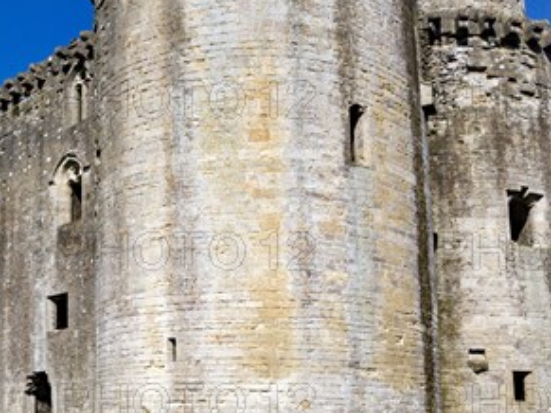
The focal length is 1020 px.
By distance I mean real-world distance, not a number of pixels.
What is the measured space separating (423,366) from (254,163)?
5.30m

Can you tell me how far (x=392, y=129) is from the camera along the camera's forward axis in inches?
825

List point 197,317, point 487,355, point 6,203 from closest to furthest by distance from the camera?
point 197,317 < point 487,355 < point 6,203

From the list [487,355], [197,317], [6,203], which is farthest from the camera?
[6,203]

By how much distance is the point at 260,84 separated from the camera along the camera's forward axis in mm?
19497

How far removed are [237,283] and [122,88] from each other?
5.12 meters

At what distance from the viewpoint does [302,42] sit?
19.7 metres

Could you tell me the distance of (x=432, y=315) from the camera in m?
21.5

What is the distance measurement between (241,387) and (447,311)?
802 cm

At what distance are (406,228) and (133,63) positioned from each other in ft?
21.3

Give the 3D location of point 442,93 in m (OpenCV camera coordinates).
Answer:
(4.25, -2.88, 26.05)

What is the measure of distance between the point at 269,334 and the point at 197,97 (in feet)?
15.7

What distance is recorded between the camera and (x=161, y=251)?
64.0ft

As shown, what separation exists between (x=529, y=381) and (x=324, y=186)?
8606mm

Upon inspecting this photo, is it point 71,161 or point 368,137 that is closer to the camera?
point 368,137

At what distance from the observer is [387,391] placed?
19.3 meters

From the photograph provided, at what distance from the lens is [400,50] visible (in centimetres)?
2166

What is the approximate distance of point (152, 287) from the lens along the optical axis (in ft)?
64.0

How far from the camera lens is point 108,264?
2074cm

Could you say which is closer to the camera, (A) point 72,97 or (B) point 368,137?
(B) point 368,137

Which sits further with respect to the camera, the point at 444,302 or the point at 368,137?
the point at 444,302

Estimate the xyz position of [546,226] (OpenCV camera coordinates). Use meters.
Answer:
(6.82, 0.49, 25.99)

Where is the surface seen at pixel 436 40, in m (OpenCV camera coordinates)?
(4.17, -4.30, 26.41)
